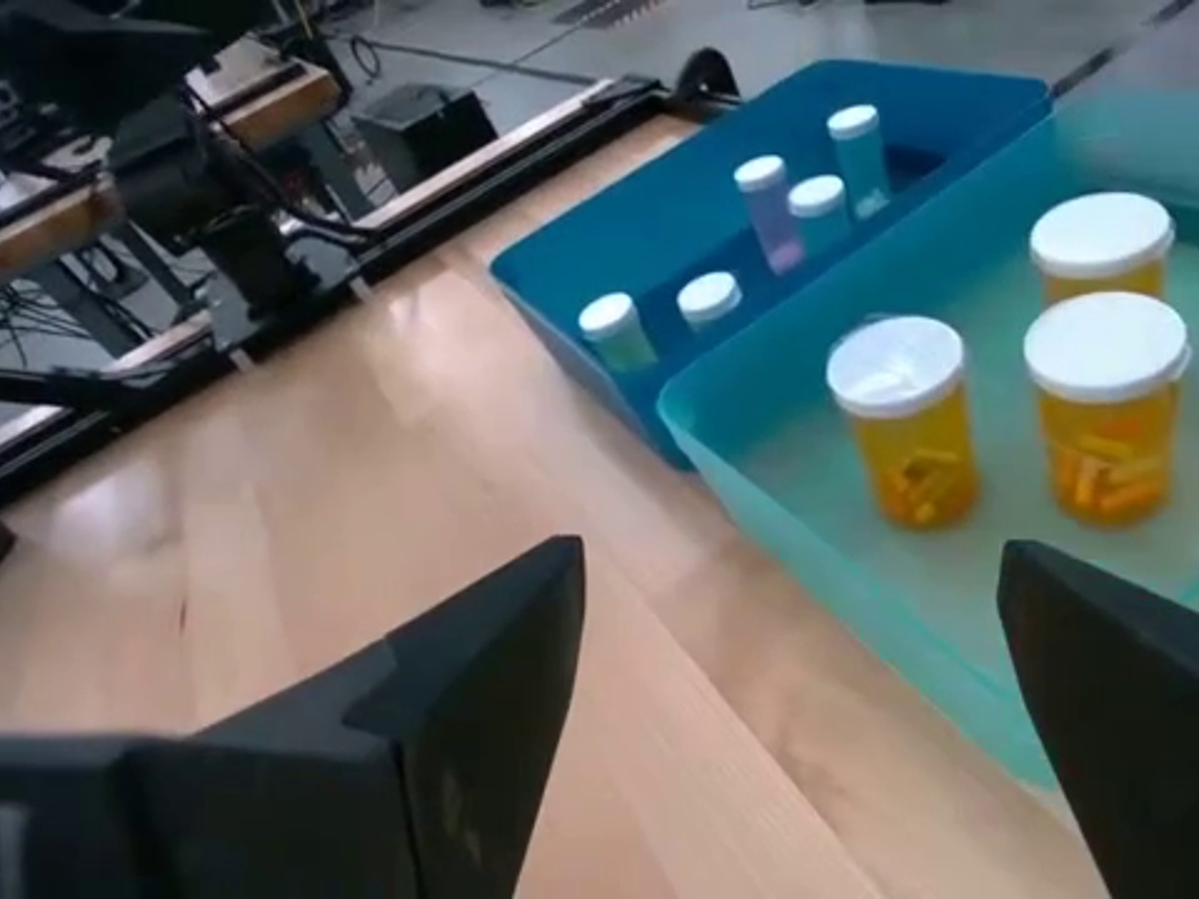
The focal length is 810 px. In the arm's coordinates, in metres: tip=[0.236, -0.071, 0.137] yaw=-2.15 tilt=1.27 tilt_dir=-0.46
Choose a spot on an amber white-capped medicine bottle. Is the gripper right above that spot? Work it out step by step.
Amber white-capped medicine bottle: pixel (1105, 235)
Going straight down, the gripper lands: below the picture
Gap right in the picture ≈ 0.103 m
Gap up in the picture ≈ 0.190 m
Picture right, in the arm's axes = (cos(yaw), sin(yaw)) = (cos(-2.15), sin(-2.15)) = (-0.547, -0.837)
Picture up, in the arm's axes = (-sin(yaw), cos(yaw)) = (0.837, -0.547)
Move = gap right × picture right + gap up × picture up = 0.103 × (-0.547, -0.837) + 0.190 × (0.837, -0.547) = (0.103, -0.190) m
Goal = tip + move = (0.236, -0.071) + (0.103, -0.190) = (0.339, -0.261) m
Distance to move = √(0.103² + (-0.190)²) = 0.216 m
Lined up (within 0.02 m)? 0.216 ≥ 0.02, so no
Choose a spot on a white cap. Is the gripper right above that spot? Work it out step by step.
White cap: pixel (1105, 340)
Going straight down, the gripper lands: below the picture
Gap right in the picture ≈ 0.083 m
Gap up in the picture ≈ 0.136 m
Picture right, in the arm's axes = (cos(yaw), sin(yaw)) = (cos(-2.15), sin(-2.15)) = (-0.547, -0.837)
Picture up, in the arm's axes = (-sin(yaw), cos(yaw)) = (0.837, -0.547)
Move = gap right × picture right + gap up × picture up = 0.083 × (-0.547, -0.837) + 0.136 × (0.837, -0.547) = (0.068, -0.144) m
Goal = tip + move = (0.236, -0.071) + (0.068, -0.144) = (0.304, -0.215) m
Distance to move = √(0.068² + (-0.144)²) = 0.159 m
Lined up (within 0.02 m)? 0.159 ≥ 0.02, so no
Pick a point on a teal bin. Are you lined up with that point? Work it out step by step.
Teal bin: pixel (937, 260)
Going straight down, the gripper lands: below the picture
Gap right in the picture ≈ 0.053 m
Gap up in the picture ≈ 0.259 m
Picture right, in the arm's axes = (cos(yaw), sin(yaw)) = (cos(-2.15), sin(-2.15)) = (-0.547, -0.837)
Picture up, in the arm's axes = (-sin(yaw), cos(yaw)) = (0.837, -0.547)
Move = gap right × picture right + gap up × picture up = 0.053 × (-0.547, -0.837) + 0.259 × (0.837, -0.547) = (0.188, -0.186) m
Goal = tip + move = (0.236, -0.071) + (0.188, -0.186) = (0.424, -0.257) m
Distance to move = √(0.188² + (-0.186)²) = 0.264 m
Lined up (within 0.02 m)? 0.264 ≥ 0.02, so no
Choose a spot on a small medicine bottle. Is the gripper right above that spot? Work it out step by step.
Small medicine bottle: pixel (855, 123)
Going straight down, the gripper lands: below the picture
Gap right in the picture ≈ 0.038 m
Gap up in the picture ≈ 0.371 m
Picture right, in the arm's axes = (cos(yaw), sin(yaw)) = (cos(-2.15), sin(-2.15)) = (-0.547, -0.837)
Picture up, in the arm's axes = (-sin(yaw), cos(yaw)) = (0.837, -0.547)
Move = gap right × picture right + gap up × picture up = 0.038 × (-0.547, -0.837) + 0.371 × (0.837, -0.547) = (0.290, -0.235) m
Goal = tip + move = (0.236, -0.071) + (0.290, -0.235) = (0.526, -0.306) m
Distance to move = √(0.290² + (-0.235)²) = 0.373 m
Lined up (within 0.02 m)? 0.373 ≥ 0.02, so no
